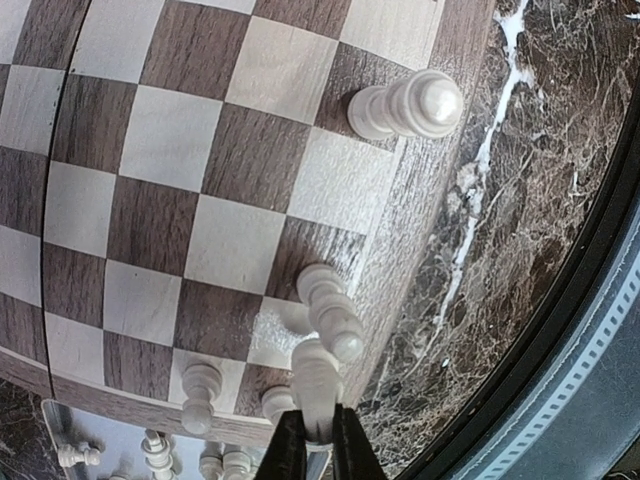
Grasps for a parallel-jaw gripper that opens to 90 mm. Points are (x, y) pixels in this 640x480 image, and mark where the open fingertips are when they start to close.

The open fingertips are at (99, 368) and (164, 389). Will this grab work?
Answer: No

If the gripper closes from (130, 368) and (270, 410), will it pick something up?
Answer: Yes

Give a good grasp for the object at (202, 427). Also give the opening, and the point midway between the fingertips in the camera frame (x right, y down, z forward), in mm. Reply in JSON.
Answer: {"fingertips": [[131, 379], [274, 391]], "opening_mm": 58, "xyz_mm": [-43, 57, 121]}

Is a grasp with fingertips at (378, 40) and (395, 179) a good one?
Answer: Yes

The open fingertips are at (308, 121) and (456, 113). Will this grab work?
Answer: Yes

